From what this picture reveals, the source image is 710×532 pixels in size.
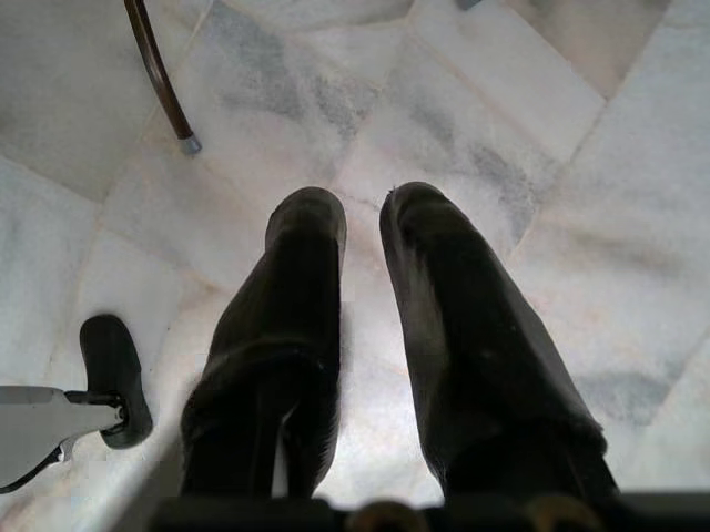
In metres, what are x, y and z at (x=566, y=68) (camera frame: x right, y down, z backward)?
(0.313, -0.290, -0.662)

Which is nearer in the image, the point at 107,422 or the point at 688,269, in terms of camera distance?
the point at 107,422

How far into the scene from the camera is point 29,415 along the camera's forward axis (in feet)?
1.31

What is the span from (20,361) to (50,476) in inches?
6.91

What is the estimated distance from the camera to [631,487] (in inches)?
27.91

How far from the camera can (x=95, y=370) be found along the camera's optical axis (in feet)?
2.02

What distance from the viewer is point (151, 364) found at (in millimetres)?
655

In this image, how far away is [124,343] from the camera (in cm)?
64.3

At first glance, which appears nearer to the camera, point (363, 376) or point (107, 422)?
point (107, 422)

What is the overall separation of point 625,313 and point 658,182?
206 mm

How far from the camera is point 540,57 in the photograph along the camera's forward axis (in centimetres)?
65.9

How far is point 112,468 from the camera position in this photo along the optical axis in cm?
66.3

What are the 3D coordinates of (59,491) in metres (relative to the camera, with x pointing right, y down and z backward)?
(-0.442, 0.340, -0.665)

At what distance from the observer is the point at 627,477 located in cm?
70.7

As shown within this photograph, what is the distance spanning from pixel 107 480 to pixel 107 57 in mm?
618

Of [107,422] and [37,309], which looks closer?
[107,422]

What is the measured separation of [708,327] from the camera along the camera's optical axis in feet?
2.28

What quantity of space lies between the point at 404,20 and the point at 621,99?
347 millimetres

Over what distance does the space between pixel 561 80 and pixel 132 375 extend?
2.493 feet

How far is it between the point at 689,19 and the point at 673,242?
33.1cm

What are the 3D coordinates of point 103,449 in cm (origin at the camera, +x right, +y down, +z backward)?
(-37.4, 27.6, -66.1)
